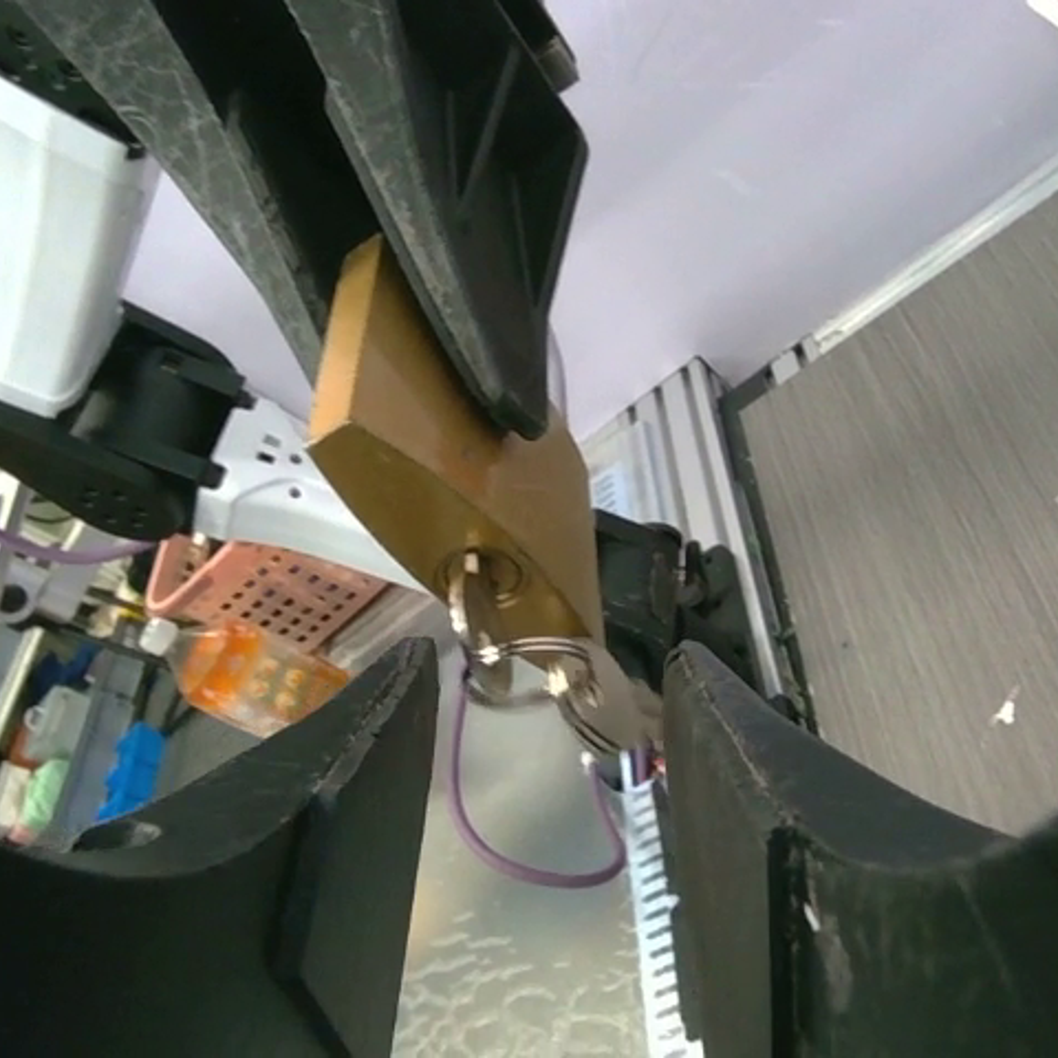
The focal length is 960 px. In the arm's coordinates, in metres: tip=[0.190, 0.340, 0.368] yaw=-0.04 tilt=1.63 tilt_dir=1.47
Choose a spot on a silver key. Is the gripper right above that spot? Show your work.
Silver key: at (488, 653)
Spot straight below the gripper: (544, 656)
Offset right in the image ~ -0.004 m
Offset up in the image ~ -0.002 m
Image right, in the arm's axes = (cos(yaw), sin(yaw)) = (cos(-0.04), sin(-0.04)) = (0.999, -0.040)
Image up, in the arm's axes = (-sin(yaw), cos(yaw)) = (0.040, 0.999)
Move = offset right * image right + offset up * image up = -0.004 * (0.999, -0.040) + (-0.002) * (0.040, 0.999) = (-0.004, -0.002) m
Goal = tip + move = (0.190, 0.340) + (-0.004, -0.002) = (0.186, 0.338) m
Distance to move = sqrt((-0.004)**2 + (-0.002)**2) = 0.004 m
Lined up (within 0.02 m)? 0.004 < 0.02, so yes
